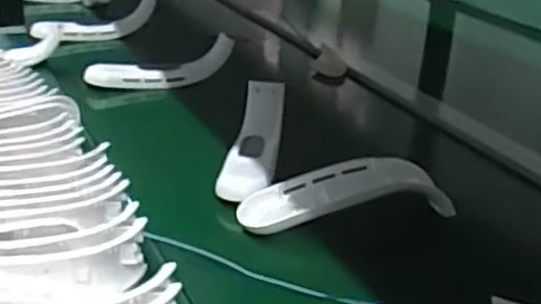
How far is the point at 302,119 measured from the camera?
164.1cm

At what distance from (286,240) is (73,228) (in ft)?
0.732

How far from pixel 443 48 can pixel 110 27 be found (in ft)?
2.441

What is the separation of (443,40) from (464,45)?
0.063 m

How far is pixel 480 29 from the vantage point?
4.787 ft

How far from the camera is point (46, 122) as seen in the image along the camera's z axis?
0.708 m

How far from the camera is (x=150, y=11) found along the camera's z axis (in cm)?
123.6

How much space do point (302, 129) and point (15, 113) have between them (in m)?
0.972

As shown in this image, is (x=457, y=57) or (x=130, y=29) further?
(x=457, y=57)

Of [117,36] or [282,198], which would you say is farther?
[117,36]

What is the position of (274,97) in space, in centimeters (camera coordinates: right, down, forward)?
(0.4, -6.2, 82.6)

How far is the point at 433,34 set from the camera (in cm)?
156.8

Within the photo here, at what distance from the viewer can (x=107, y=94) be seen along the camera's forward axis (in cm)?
96.1

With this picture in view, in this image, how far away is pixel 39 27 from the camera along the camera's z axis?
45.19 inches

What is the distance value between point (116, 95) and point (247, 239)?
0.387 meters

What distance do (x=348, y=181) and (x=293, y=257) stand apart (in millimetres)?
86

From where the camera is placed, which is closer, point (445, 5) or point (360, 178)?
point (360, 178)

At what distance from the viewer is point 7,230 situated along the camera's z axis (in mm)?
518

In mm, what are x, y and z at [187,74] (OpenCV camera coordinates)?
(-116, -108, 997)

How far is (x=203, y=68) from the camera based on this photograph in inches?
39.45

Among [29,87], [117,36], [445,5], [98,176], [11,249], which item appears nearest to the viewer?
[11,249]

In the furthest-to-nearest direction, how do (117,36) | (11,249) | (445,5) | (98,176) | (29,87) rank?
(445,5)
(117,36)
(29,87)
(98,176)
(11,249)

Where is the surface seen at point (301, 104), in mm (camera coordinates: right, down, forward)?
(69, -108, 1629)
